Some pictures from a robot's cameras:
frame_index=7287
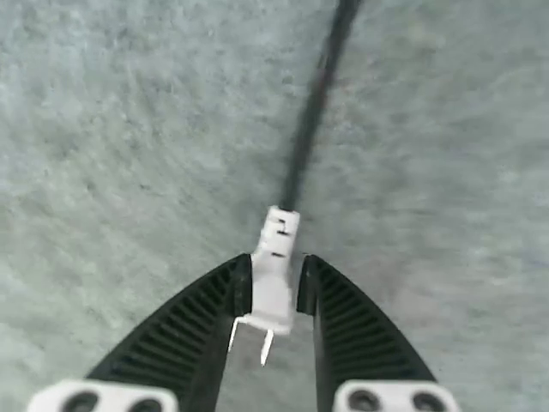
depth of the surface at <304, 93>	11.6 centimeters
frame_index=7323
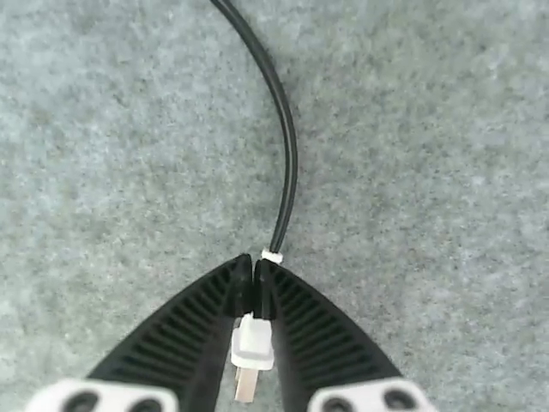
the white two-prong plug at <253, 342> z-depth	13.2 centimeters
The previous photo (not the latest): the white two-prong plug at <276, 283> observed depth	12.4 centimeters
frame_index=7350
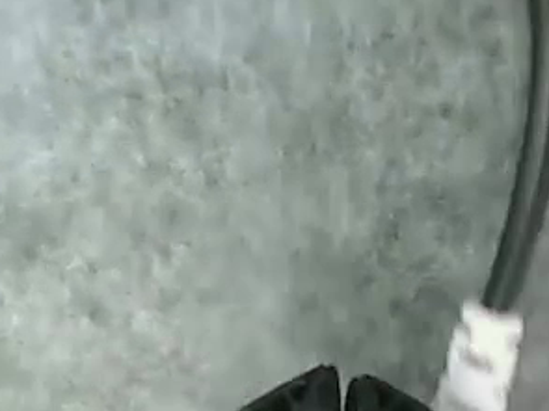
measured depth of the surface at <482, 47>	10.9 centimeters
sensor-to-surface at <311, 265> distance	12.1 centimeters
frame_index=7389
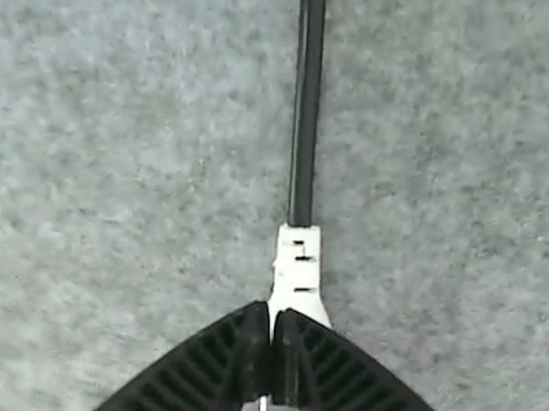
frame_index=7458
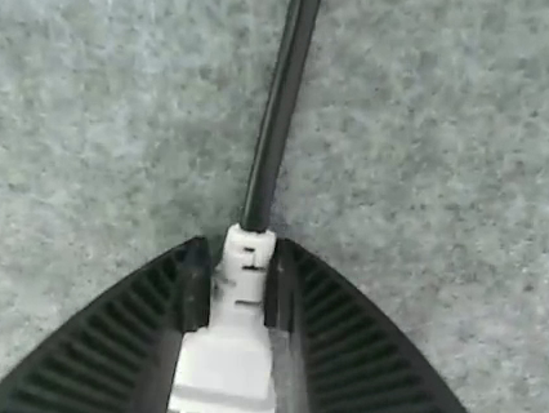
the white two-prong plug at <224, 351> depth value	12.1 centimeters
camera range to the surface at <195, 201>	11.8 centimeters
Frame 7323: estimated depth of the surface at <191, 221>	14.3 centimeters
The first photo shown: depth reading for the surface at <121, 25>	10.8 centimeters
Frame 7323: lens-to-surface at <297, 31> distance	13.0 centimeters
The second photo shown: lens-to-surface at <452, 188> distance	14.3 centimeters
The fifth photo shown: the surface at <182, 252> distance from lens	11.6 centimeters
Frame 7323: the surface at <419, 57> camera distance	13.3 centimeters
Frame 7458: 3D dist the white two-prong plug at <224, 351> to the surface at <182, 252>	2.3 centimeters
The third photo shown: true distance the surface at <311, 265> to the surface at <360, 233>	0.9 centimeters
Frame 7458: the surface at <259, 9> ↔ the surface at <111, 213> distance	5.0 centimeters
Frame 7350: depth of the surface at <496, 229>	11.6 centimeters
